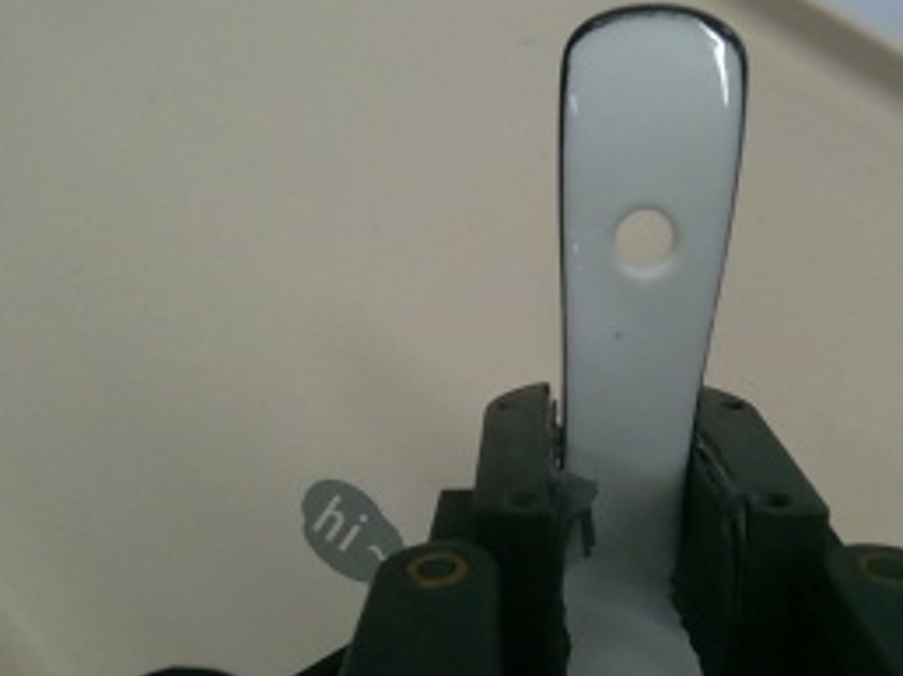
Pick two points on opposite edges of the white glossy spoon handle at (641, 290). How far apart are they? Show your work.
Actual size: about 1.7 cm
Endpoints: (565, 286), (715, 295)
Size in pixels = sqrt((715 - 565)^2 + (295 - 286)^2) = 150 px
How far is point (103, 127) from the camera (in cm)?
23.5
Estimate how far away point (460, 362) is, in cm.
19.5
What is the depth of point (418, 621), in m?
0.064
